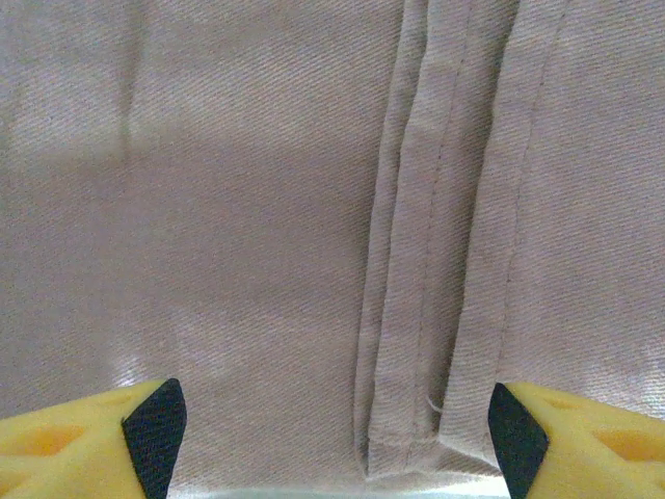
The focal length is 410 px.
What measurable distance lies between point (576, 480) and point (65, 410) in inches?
3.53

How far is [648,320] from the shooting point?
0.466 feet

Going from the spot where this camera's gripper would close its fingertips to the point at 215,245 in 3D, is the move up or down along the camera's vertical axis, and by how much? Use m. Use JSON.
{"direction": "up", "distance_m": 0.031}

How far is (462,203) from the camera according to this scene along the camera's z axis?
13.7 cm

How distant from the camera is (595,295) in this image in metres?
0.141

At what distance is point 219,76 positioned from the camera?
13.4cm

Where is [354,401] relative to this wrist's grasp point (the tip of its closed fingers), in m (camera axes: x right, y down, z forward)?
(0.007, 0.024, 0.047)

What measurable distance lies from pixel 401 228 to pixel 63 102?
0.122m

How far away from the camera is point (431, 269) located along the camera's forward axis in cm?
14.1

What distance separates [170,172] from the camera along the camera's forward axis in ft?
0.457

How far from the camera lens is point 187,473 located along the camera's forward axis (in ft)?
0.465

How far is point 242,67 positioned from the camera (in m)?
0.133

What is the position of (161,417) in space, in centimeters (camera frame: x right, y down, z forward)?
(-3.7, 3.6, 8.8)

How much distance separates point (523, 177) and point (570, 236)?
1.05 inches

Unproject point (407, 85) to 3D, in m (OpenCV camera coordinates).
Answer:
(0.025, -0.053, 0.132)

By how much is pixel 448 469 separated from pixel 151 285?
12.1 cm

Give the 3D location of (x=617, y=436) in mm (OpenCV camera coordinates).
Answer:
(49, 32, 69)

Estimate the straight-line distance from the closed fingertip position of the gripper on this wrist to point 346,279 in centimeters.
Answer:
5.2

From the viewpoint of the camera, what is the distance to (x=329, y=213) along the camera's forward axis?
0.140 m

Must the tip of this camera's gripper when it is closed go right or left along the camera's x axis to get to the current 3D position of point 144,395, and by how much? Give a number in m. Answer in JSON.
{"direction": "left", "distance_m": 0.039}

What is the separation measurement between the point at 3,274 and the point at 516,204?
0.184 meters

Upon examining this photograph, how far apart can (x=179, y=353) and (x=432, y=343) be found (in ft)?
0.295
